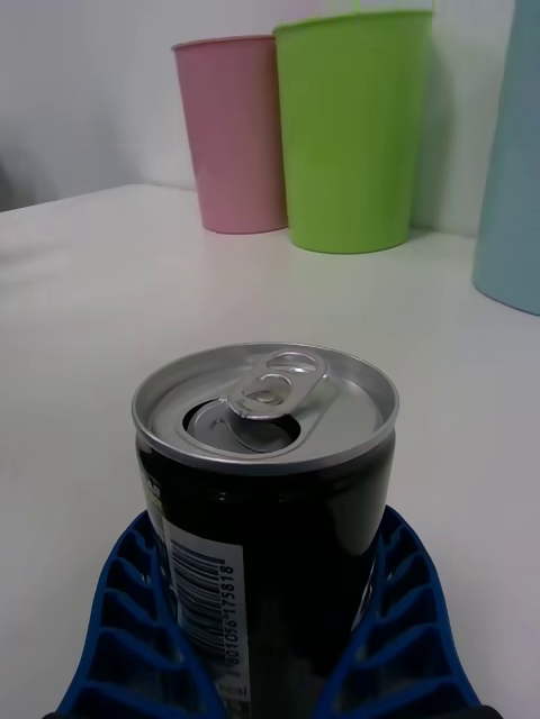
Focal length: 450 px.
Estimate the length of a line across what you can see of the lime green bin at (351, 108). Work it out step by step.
Real size ≈ 14.3 cm
Edges: (283, 135), (419, 130)
Apparent size = sqrt((419 - 283)^2 + (135 - 130)^2) = 136 px
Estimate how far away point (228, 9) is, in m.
0.629
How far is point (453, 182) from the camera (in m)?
0.512
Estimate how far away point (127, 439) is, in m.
0.257
